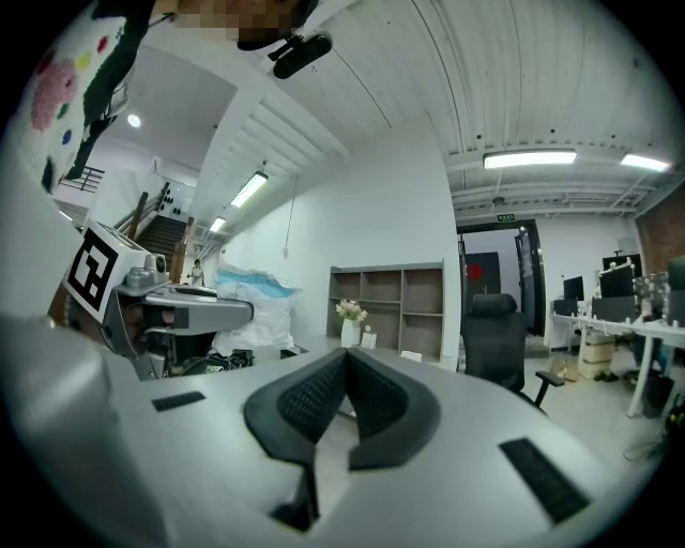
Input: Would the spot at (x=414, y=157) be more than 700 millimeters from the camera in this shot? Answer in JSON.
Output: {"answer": true}
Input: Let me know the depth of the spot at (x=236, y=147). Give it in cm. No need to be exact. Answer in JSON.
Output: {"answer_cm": 162}
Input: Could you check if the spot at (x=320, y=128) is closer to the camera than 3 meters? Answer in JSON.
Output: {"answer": true}
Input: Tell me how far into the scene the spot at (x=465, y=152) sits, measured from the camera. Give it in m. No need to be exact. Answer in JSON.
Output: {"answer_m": 1.49}
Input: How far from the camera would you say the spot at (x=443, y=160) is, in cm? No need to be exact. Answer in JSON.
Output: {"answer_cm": 166}
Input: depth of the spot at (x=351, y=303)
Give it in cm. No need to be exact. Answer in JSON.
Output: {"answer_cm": 100}
